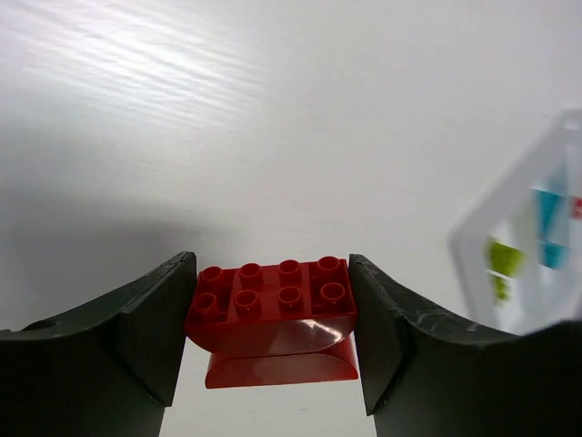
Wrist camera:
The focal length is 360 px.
The spot at pixel (448, 144) further away than the red brick located at (273, 305)? True or false?
true
Which of these is closer to the viewer: the spot at pixel (14, 92) or the spot at pixel (267, 25)?
the spot at pixel (14, 92)
How much extra depth does the spot at pixel (183, 203) have over the spot at pixel (14, 130)?
5.4 cm
How much distance separates the camera from the spot at pixel (316, 112)?
25.9 cm
Using depth, how far is the red brick located at (273, 305) from the spot at pixel (14, 92)?
16.1 cm
What is the distance between the camera and the spot at pixel (324, 180)?
28.1 cm
Can you measure the spot at pixel (267, 25) to the spot at pixel (183, 203)?
12.5 cm
